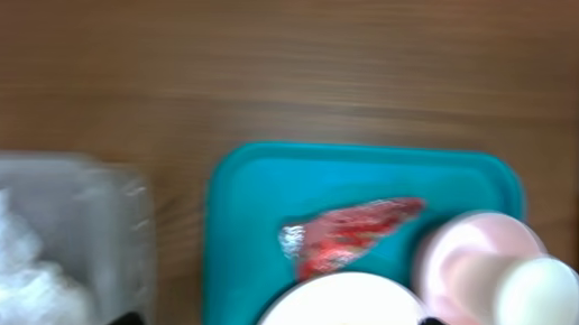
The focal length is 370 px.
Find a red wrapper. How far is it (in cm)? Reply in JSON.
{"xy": [328, 241], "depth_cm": 33.7}
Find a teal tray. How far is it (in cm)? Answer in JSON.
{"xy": [279, 180], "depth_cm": 33.8}
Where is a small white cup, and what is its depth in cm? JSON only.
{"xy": [522, 295], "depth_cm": 27.5}
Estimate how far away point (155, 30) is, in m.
0.327
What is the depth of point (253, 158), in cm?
33.2
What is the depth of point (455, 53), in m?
0.365
